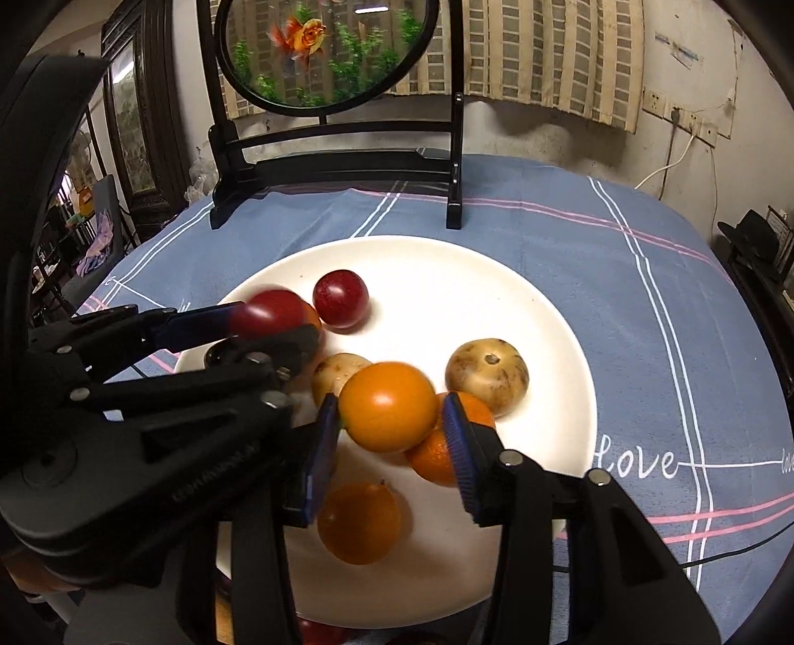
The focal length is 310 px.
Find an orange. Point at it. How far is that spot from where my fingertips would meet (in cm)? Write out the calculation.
Where the fingertips would meet: at (395, 408), depth: about 12.9 cm
Orange: at (388, 406), depth: about 9.6 cm
Ahead = object depth - fingertip depth = 9.6 - 12.9 = -3.3 cm
Right of the fingertips: about -0.3 cm
Down from the fingertips: about -1.0 cm
Total distance = sqrt(ahead^2 + right^2 + down^2) = sqrt((-3.3)^2 + (-0.3)^2 + (-1.0)^2) = 3.5 cm
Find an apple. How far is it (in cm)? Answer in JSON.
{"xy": [270, 312], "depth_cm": 14.5}
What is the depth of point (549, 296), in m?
0.227
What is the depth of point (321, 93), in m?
0.295
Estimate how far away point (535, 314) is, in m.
0.184
